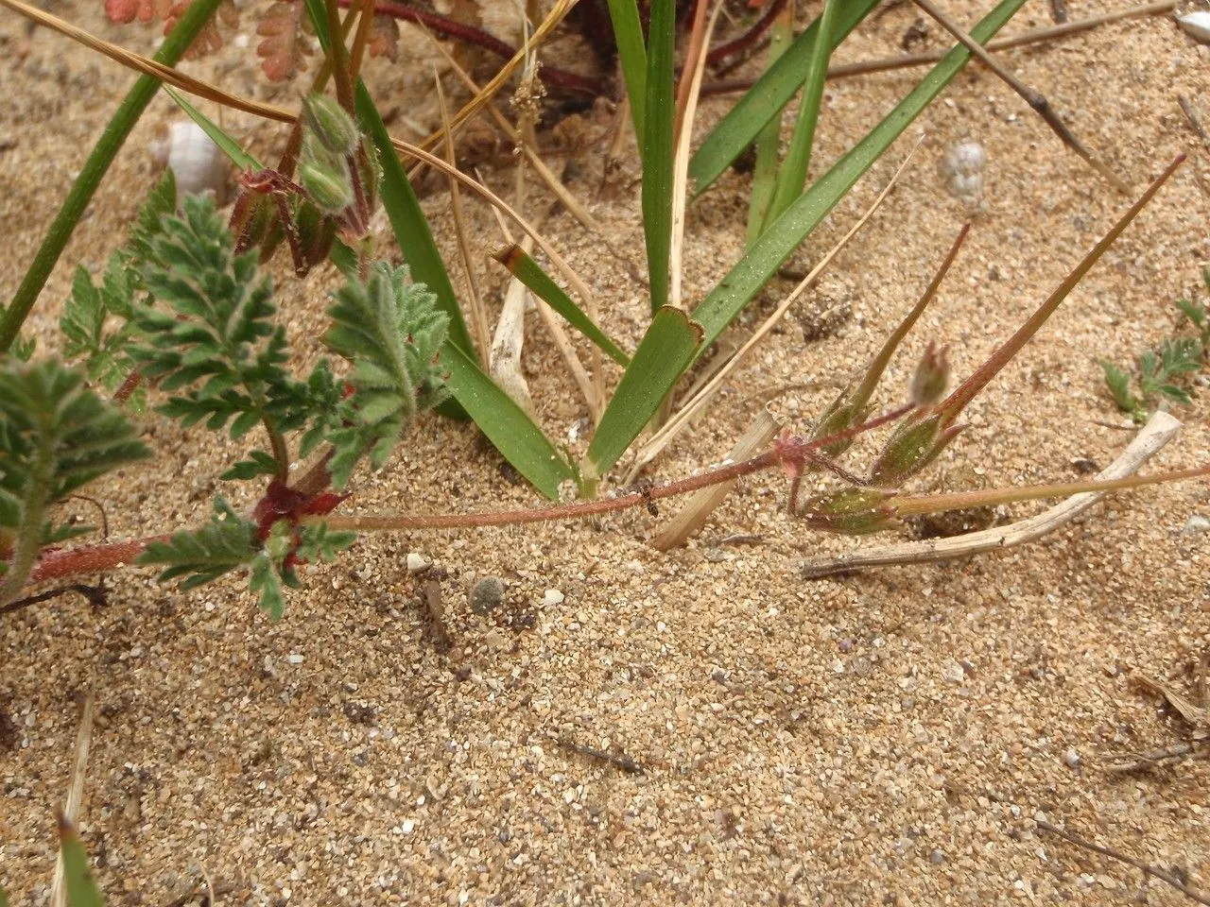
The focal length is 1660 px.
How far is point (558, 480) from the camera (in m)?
0.190
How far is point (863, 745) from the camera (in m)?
0.173
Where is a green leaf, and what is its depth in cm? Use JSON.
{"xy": [410, 221], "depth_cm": 19.1}
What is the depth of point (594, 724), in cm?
17.4
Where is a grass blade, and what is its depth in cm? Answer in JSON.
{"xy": [643, 387], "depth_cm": 18.7}
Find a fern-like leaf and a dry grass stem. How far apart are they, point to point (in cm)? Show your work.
Fern-like leaf: at (384, 362), depth ≈ 15.8 cm
Dry grass stem: at (1013, 532), depth ≈ 18.7 cm
Gap across the image ≈ 6.9 cm
Depth gap = 18.7 - 15.8 = 2.9 cm
Straight-line distance = sqrt(gap across the image^2 + depth gap^2) = sqrt(6.9^2 + 2.9^2) = 7.5 cm
